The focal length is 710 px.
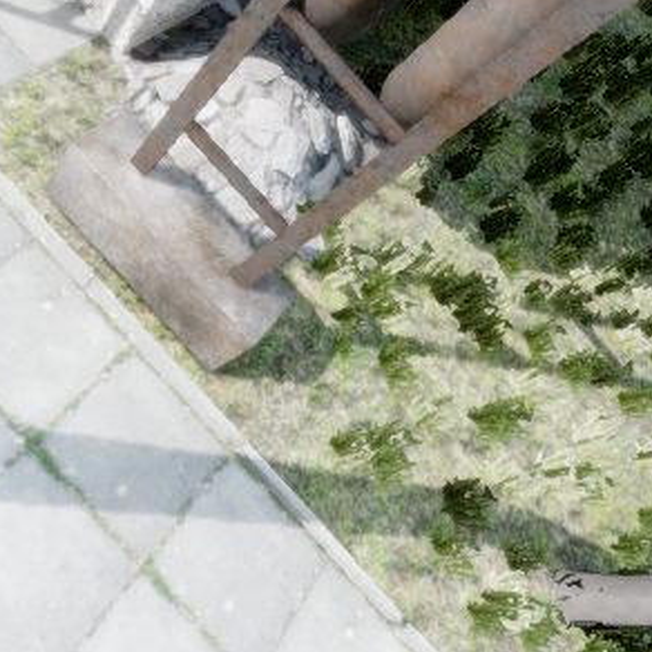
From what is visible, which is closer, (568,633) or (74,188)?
(74,188)

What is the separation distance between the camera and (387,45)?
8095 mm

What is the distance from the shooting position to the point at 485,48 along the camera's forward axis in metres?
4.84

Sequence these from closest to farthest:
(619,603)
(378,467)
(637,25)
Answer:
(378,467)
(619,603)
(637,25)

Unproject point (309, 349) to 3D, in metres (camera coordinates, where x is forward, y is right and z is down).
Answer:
(5.74, -0.18, 0.18)

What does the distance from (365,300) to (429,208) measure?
1.94 metres

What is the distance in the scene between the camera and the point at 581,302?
8074mm

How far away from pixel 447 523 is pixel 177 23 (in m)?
4.81

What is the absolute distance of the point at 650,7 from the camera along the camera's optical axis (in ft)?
43.6

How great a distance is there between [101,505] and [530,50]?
10.9 feet

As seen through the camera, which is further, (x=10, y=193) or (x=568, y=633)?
(x=568, y=633)

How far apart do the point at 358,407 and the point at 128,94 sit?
3.08 meters

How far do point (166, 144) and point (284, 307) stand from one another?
137 centimetres

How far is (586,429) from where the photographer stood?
763cm

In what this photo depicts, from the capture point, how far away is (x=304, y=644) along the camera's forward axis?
479 cm

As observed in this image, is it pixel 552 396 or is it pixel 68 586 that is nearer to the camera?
pixel 68 586

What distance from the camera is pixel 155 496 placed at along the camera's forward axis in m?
4.47

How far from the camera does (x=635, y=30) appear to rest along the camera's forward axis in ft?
41.9

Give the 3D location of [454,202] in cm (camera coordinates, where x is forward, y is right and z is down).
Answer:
(774, 124, -130)

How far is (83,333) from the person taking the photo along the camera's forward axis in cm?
453

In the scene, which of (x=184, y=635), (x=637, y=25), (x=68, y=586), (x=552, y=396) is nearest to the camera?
(x=68, y=586)

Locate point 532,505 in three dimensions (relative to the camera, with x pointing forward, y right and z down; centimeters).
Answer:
(671, 169, 154)

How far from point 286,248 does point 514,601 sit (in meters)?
3.30
